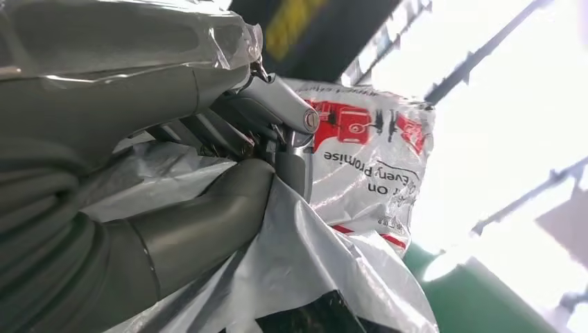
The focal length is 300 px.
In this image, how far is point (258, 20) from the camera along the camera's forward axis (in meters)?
0.241

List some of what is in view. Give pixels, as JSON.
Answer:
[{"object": "plastic film", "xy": [361, 159]}]
